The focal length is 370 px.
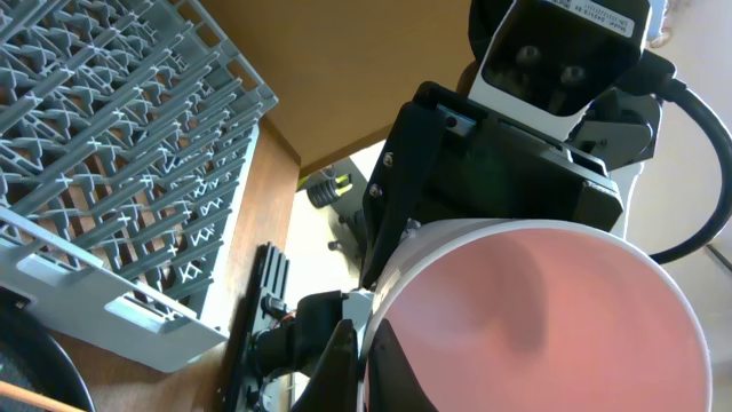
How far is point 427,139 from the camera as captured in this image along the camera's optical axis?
0.169 metres

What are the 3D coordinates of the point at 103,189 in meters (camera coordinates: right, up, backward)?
(-0.300, 0.020, -0.419)

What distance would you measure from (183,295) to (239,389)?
0.133m

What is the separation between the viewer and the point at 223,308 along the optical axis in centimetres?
51.4

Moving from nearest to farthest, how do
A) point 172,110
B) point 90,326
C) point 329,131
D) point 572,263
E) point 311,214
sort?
point 572,263 → point 90,326 → point 172,110 → point 329,131 → point 311,214

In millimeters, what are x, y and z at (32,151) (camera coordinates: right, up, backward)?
(-324, 54, -357)

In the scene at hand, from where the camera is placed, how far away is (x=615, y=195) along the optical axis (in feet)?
0.506

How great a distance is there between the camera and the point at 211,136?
0.531 m

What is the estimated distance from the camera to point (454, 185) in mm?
179

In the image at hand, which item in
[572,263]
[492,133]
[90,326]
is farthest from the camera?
[90,326]

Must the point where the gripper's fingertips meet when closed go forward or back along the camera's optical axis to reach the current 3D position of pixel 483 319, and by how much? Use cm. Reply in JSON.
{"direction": "forward", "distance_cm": 3.9}

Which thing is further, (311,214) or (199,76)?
(311,214)

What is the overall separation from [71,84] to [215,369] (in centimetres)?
38.3

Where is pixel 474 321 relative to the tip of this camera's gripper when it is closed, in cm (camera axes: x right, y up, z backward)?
(4.0, -0.8, -3.9)

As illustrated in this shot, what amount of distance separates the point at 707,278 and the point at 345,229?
2.750 meters

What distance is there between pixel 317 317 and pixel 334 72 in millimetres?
513

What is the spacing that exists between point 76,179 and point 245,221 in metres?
0.278

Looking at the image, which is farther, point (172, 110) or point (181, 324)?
point (172, 110)

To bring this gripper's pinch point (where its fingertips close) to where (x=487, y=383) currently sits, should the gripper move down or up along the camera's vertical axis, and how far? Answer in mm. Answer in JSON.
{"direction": "down", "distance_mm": 30}

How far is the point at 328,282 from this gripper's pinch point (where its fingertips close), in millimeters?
2513

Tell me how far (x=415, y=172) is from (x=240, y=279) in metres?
0.470

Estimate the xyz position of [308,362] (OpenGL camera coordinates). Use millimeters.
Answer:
(-70, -185, -442)

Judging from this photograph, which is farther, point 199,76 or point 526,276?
point 199,76

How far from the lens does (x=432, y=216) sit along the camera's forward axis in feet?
0.607

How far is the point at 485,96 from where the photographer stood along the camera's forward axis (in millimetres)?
172

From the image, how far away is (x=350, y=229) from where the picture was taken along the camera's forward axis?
318.1 cm

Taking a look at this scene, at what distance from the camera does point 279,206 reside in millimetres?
756
